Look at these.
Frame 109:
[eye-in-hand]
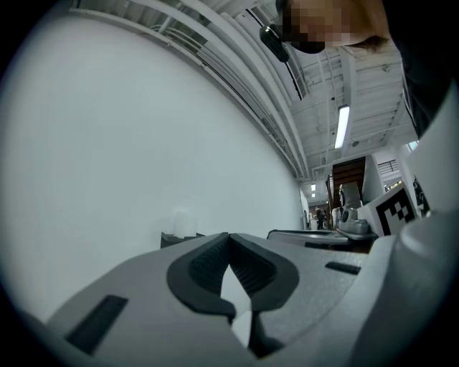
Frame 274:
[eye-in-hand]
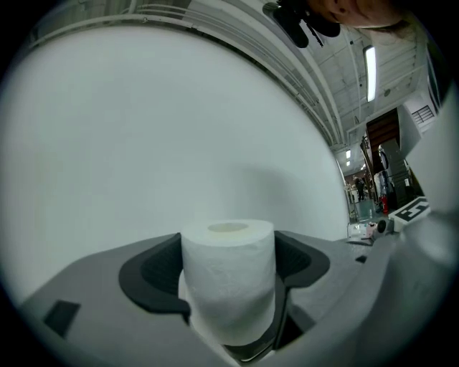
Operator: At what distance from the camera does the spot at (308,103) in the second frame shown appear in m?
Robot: 1.18
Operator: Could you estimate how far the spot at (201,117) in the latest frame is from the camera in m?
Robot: 0.20
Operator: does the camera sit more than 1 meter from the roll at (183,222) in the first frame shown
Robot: No.
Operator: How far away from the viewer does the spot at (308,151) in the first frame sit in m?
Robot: 2.59
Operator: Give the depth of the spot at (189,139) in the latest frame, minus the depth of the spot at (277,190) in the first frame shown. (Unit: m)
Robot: -1.48
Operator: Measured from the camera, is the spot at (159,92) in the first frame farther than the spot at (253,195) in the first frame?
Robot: No.
